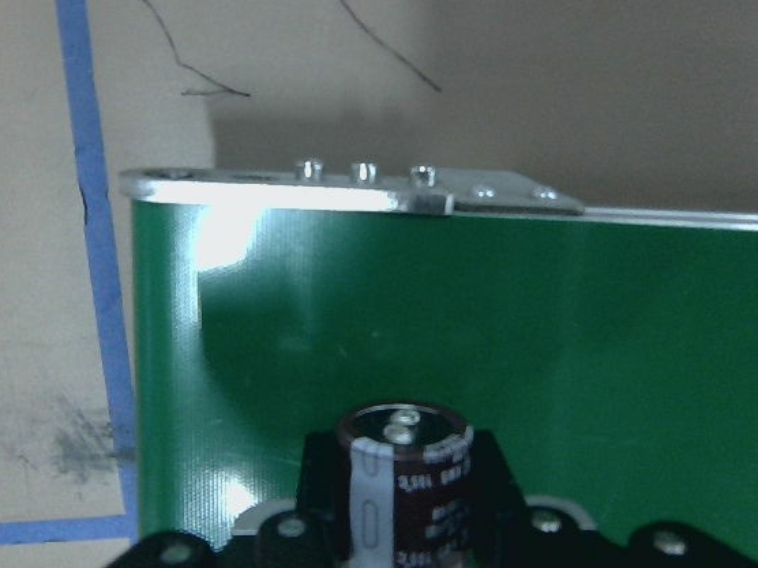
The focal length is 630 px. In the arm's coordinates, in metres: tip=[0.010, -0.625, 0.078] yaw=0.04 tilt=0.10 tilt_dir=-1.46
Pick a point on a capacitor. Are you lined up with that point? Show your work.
Capacitor: at (404, 493)
Where the gripper would land: (397, 469)
Error right in the picture ≈ -0.001 m
Error up in the picture ≈ 0.011 m, ignoring height (the point only appears below the landing spot because of the viewpoint)
Picture right, in the arm's axes = (cos(yaw), sin(yaw)) = (cos(0.04), sin(0.04)) = (0.999, 0.040)
Picture up, in the arm's axes = (-sin(yaw), cos(yaw)) = (-0.040, 0.999)
Move = error right × picture right + error up × picture up = -0.001 × (0.999, 0.040) + 0.011 × (-0.040, 0.999) = (-0.001, 0.011) m
Target = tip + move = (0.010, -0.625) + (-0.001, 0.011) = (0.009, -0.614) m
Distance to move = √((-0.001)² + 0.011²) = 0.011 m
Lined up (within 0.02 m)? 0.011 < 0.02, so yes
